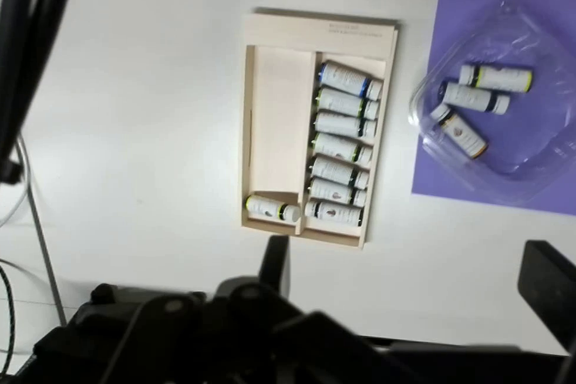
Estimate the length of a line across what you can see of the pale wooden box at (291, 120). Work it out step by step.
Actual size ~ 18.7 cm
Opposite edges: (242, 113), (382, 134)
Apparent size = sqrt((382 - 242)**2 + (134 - 113)**2) = 142 px
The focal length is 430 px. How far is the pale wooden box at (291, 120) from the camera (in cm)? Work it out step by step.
Distance from the camera = focal length * actual size / apparent size = 430 * 18.7 / 142 = 56.6 cm
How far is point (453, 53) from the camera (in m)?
0.506
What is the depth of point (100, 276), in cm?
72.5
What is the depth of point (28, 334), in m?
0.803
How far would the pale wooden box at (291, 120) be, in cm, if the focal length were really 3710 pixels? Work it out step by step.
Distance from the camera = focal length * actual size / apparent size = 3710 * 18.7 / 142 = 488.6 cm
